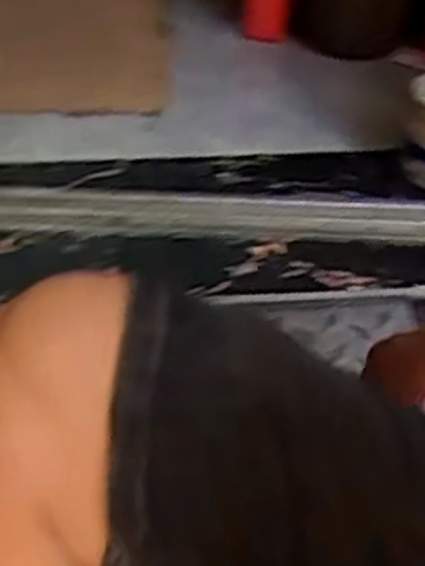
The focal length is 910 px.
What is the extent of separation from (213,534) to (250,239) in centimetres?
67.7

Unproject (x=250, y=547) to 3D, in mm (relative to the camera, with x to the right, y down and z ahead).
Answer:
(17, 118, 412)

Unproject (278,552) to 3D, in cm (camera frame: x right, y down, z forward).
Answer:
(2.9, 12.0, 41.2)

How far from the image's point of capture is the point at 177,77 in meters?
1.273

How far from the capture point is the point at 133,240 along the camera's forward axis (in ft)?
3.401

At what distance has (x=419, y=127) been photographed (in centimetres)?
110.2

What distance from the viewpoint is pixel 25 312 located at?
0.447 m

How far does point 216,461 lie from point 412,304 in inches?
25.04

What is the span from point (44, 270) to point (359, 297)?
1.136 feet

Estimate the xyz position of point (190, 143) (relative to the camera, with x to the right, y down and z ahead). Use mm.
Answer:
(-30, -189, 1234)

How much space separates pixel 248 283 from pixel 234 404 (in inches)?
23.07

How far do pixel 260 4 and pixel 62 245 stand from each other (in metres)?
0.624

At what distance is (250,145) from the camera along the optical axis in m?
1.278

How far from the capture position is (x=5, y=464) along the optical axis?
0.436 meters

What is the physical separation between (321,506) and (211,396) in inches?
2.73

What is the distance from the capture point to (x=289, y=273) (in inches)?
40.53

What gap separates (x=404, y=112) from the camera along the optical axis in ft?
4.060

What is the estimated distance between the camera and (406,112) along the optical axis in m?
1.235
